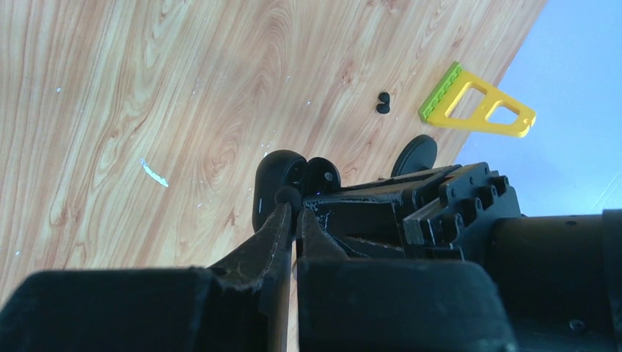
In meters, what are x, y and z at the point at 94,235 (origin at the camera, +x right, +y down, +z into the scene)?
(-0.166, 0.047, 0.243)

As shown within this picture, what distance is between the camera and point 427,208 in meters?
0.117

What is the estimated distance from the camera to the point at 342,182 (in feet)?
1.416

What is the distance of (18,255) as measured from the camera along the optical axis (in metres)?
0.216

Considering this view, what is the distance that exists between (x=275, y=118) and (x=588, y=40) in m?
0.607

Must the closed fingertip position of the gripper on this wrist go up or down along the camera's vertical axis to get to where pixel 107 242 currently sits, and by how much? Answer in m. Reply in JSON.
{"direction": "down", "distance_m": 0.037}

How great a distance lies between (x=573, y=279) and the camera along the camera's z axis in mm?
96

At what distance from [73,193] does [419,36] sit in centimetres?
39.7

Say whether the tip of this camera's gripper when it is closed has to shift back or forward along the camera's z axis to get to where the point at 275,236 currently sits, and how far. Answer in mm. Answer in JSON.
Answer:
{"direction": "back", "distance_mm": 48}

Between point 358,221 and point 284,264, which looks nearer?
point 284,264

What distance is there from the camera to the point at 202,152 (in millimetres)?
271

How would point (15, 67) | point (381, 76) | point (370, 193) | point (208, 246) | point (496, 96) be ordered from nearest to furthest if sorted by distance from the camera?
point (370, 193)
point (15, 67)
point (208, 246)
point (381, 76)
point (496, 96)

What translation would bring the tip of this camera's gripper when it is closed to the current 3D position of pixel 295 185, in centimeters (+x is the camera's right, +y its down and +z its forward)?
(-0.1, -1.2, 3.0)

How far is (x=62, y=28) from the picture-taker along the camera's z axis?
0.177 metres

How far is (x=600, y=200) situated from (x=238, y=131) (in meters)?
0.599

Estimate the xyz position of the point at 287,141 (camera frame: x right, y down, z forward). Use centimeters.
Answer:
(-2.1, -3.4, 33.1)

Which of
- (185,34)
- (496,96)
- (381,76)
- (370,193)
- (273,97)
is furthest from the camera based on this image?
(496,96)

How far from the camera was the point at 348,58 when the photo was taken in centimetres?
33.1

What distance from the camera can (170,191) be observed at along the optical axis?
269mm

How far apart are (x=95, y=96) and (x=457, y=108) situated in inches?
21.51

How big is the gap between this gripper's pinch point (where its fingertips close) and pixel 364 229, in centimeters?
3.5

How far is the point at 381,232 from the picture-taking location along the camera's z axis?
0.145 meters

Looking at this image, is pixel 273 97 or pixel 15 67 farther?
pixel 273 97

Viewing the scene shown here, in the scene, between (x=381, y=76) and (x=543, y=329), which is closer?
(x=543, y=329)

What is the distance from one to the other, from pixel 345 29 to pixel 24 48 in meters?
0.249

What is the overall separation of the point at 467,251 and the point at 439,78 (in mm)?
426

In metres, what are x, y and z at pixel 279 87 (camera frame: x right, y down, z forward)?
(-0.026, -0.080, 0.292)
